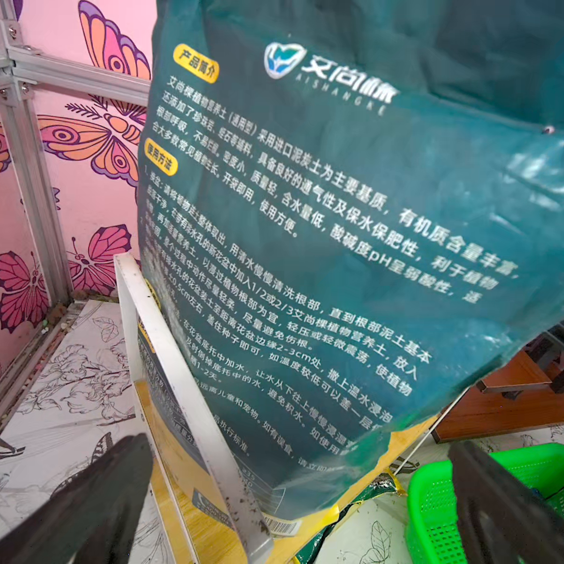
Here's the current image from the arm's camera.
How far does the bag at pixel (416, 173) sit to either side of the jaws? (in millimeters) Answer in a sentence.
The sideways correction needed to align the end effector with the bag at pixel (416, 173) is 33 mm right.
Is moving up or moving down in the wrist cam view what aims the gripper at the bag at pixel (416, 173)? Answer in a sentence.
In the wrist camera frame, the gripper points at the bag at pixel (416, 173) by going up.
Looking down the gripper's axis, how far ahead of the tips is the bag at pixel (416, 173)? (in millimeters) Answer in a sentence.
The forward distance from the fingertips along the approach axis to the bag at pixel (416, 173) is 31 mm.
